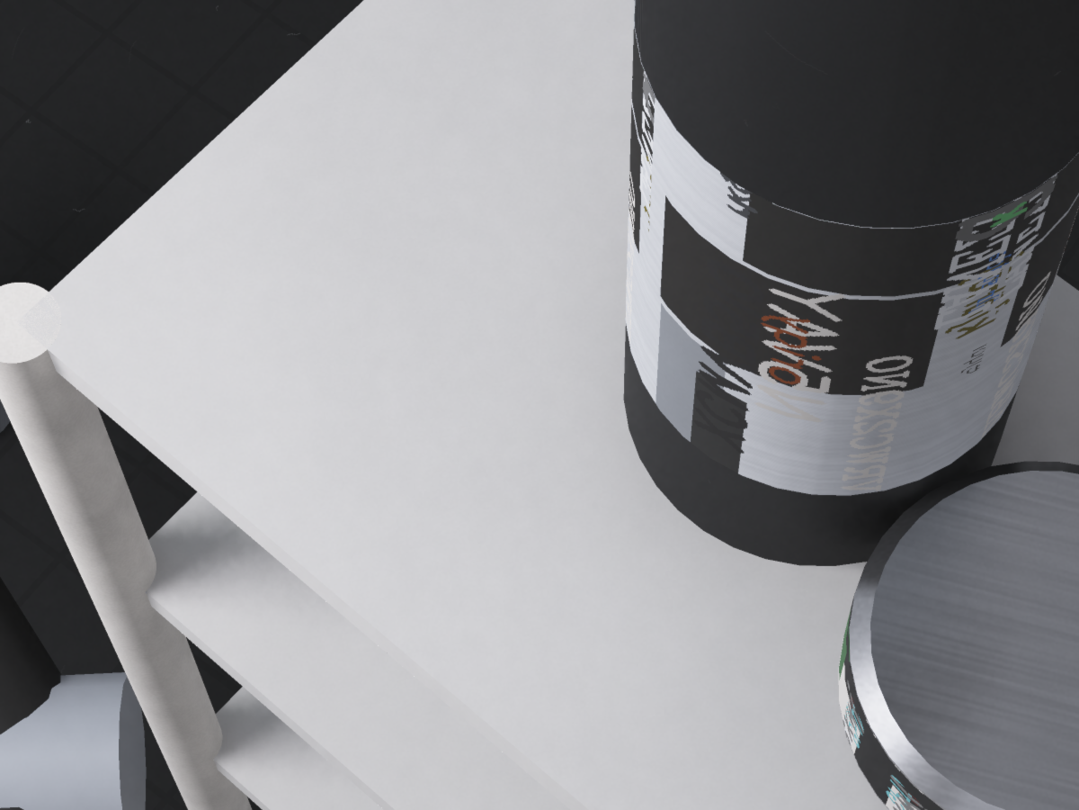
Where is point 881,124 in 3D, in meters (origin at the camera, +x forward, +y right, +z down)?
(0.431, 0.055, -0.045)

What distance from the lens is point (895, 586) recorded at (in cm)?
56.2

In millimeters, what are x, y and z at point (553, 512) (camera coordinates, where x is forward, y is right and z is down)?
(608, 3, 24)

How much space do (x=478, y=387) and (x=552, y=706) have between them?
0.08 metres

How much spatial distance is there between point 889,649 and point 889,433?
0.157 ft

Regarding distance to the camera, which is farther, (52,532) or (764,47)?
(52,532)

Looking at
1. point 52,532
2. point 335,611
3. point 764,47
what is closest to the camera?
point 764,47

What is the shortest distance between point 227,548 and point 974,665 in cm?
28.3

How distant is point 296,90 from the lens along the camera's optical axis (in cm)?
65.7

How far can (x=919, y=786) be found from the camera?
547 millimetres

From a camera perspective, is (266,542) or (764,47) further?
(266,542)

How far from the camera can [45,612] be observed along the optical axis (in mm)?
1275

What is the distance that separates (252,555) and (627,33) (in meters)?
0.20

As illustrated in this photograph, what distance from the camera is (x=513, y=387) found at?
2.041 feet

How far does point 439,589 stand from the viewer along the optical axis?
0.60m

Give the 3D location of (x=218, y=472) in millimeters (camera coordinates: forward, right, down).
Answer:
(614, -73, 15)

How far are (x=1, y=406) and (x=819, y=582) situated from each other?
0.77 m

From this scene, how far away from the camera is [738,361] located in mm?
523

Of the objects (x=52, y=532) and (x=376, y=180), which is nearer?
(x=376, y=180)

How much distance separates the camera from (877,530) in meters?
0.59

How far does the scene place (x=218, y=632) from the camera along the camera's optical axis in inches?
30.01

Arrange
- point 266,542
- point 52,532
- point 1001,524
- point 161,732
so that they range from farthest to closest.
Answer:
point 52,532
point 161,732
point 266,542
point 1001,524

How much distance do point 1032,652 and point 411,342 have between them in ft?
0.54
